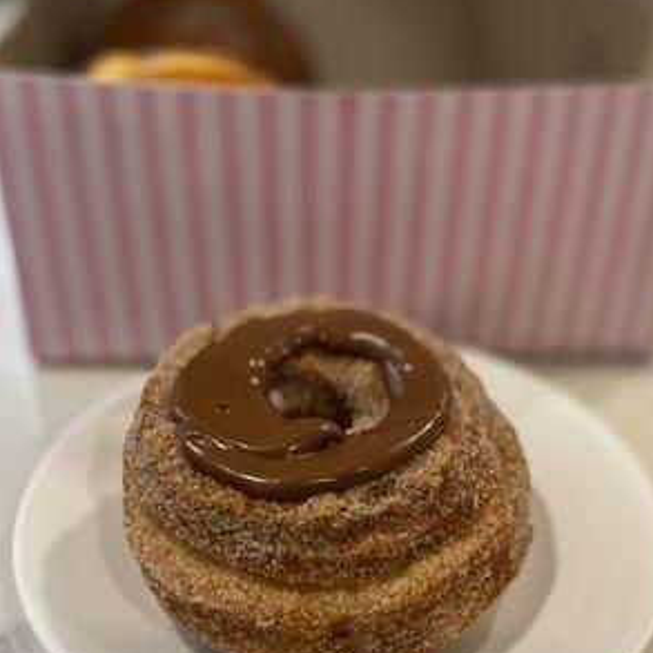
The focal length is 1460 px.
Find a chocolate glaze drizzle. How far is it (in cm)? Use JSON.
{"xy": [304, 442], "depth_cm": 35.2}
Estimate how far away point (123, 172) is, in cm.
45.7
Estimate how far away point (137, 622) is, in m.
0.37
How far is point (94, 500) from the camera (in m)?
0.40
